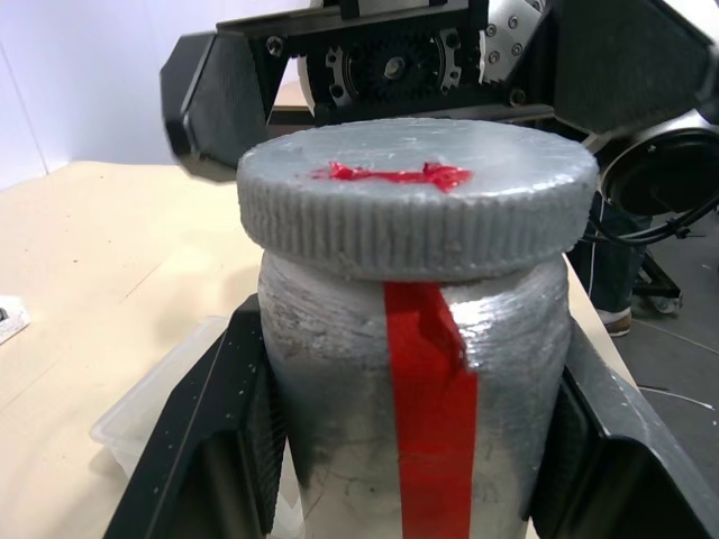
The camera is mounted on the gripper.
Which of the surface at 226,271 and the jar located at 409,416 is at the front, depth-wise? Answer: The jar located at 409,416 is nearer the lens.
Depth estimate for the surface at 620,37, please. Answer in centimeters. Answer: It's about 8.1cm away.
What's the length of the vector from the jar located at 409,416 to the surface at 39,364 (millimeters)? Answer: It comes to 349mm.
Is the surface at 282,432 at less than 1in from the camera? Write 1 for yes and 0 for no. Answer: 0
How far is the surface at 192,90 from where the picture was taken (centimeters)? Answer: It's 6.9cm away.
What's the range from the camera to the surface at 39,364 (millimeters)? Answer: I'd estimate 312mm.
